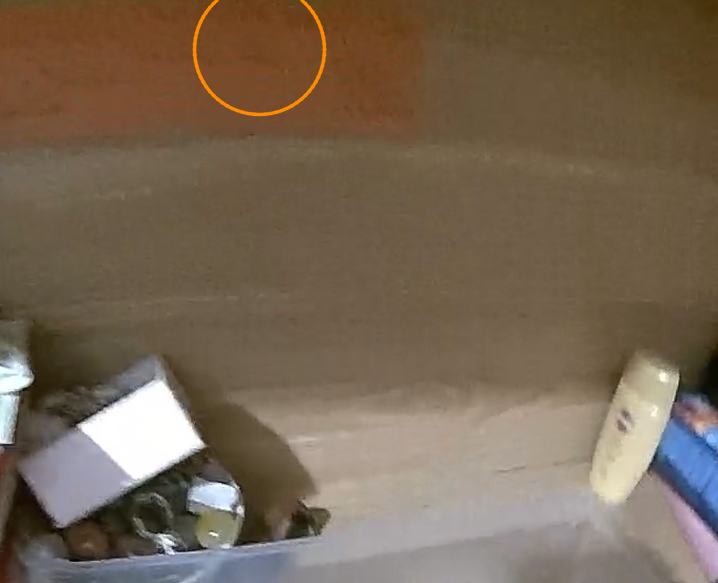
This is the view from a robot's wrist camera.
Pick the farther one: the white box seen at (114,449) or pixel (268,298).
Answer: Pixel (268,298).
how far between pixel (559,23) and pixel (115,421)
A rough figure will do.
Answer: Roughly 0.29 m.
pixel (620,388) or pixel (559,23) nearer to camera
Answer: Pixel (559,23).
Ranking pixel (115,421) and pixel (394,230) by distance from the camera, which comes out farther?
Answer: Pixel (394,230).
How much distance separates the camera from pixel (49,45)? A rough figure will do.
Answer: Roughly 0.24 m.
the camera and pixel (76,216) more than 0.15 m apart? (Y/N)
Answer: Y.
